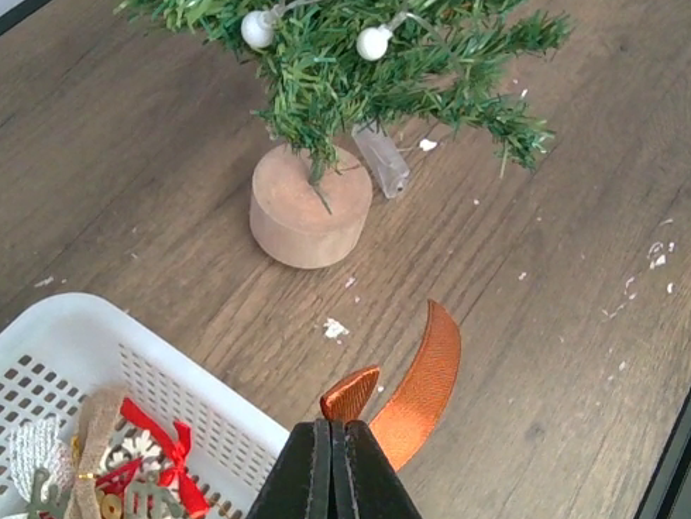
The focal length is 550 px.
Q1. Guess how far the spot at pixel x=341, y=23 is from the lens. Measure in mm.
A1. 268 mm

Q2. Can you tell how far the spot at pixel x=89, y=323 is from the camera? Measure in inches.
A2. 12.9 in

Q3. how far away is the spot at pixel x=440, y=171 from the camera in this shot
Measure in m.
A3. 0.517 m

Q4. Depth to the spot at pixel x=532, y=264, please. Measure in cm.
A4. 48.5 cm

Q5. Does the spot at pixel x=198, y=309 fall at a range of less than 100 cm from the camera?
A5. Yes

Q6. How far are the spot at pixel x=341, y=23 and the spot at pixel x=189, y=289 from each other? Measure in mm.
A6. 258 mm

